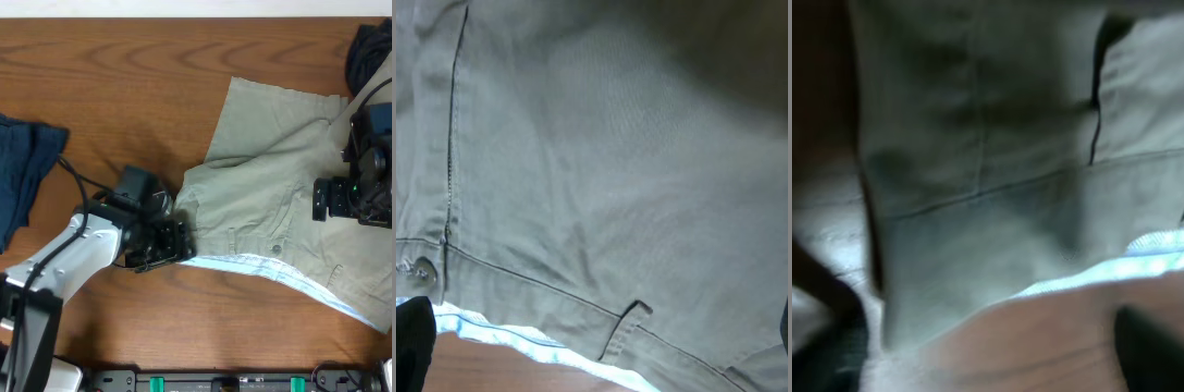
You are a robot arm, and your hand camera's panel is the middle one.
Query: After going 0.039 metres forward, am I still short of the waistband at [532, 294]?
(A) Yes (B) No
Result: (A) Yes
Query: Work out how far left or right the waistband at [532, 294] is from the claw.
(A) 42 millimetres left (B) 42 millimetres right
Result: (A) 42 millimetres left
